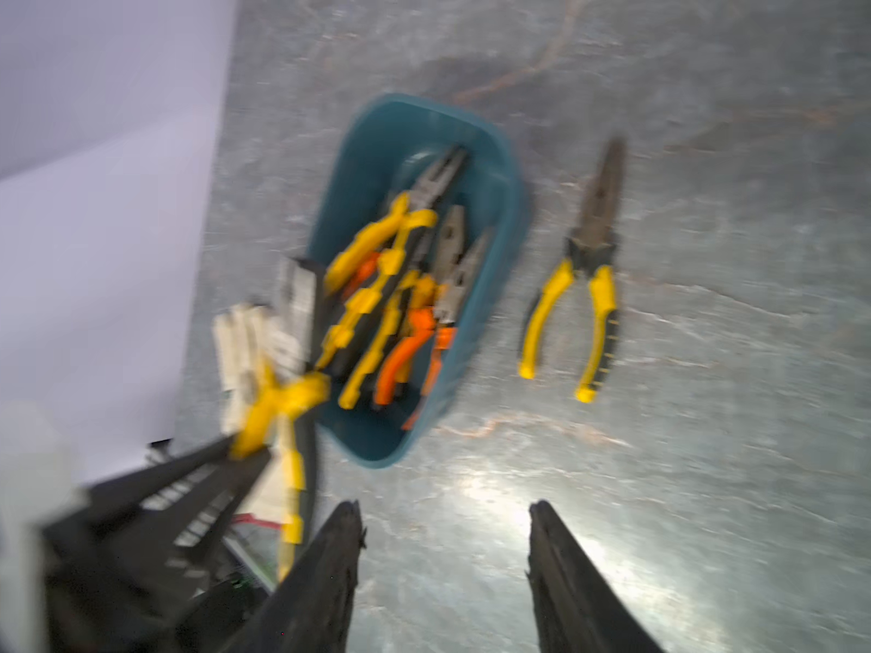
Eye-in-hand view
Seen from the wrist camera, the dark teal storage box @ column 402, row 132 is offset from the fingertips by 33 mm left.
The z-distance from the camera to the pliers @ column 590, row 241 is 243 mm.
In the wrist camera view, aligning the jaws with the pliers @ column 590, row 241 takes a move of 99 mm right and 21 mm up.
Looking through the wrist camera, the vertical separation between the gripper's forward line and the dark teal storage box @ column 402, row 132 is 80 mm up.
